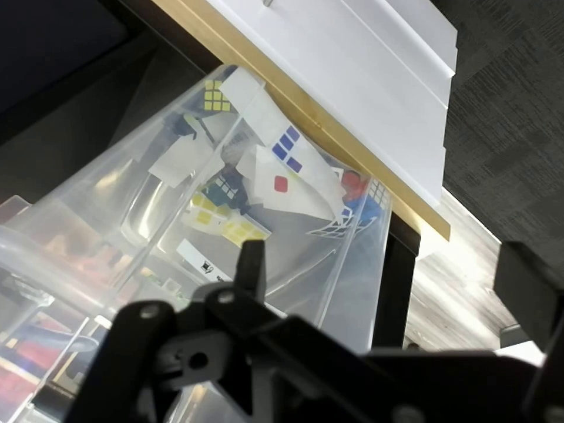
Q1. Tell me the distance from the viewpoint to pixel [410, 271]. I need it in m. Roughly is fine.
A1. 0.50 m

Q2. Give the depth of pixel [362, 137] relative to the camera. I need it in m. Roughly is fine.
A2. 0.54 m

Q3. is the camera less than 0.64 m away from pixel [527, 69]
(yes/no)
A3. No

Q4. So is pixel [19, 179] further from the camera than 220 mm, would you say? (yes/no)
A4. Yes

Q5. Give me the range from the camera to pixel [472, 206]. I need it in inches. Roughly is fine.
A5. 62 in

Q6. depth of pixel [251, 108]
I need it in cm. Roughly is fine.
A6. 42 cm

